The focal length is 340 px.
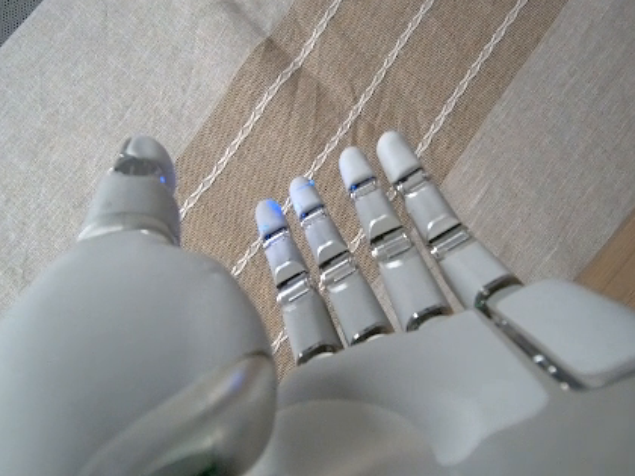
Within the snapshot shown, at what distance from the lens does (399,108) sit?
493 mm

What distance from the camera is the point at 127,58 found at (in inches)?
19.59

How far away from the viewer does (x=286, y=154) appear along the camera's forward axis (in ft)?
1.585

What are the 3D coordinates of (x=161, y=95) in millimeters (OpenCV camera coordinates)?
(-222, -185, 495)

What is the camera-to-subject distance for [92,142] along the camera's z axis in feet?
1.620

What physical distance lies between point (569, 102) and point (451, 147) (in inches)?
7.17

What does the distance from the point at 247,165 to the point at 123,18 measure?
0.855 feet

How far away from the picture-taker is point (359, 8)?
0.497 meters

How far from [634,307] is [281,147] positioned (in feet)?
1.532

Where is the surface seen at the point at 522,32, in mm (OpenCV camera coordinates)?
(300, -275, 487)

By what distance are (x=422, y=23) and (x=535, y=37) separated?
166 millimetres

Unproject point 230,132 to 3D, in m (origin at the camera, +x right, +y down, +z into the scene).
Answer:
(-0.122, -0.138, 0.488)

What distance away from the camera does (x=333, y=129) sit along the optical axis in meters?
0.485

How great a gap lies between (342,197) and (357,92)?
5.64 inches

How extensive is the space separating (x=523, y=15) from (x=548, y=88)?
10.3 centimetres

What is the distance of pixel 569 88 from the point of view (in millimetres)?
482

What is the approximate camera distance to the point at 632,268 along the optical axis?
405 mm

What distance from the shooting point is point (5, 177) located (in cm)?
49.3
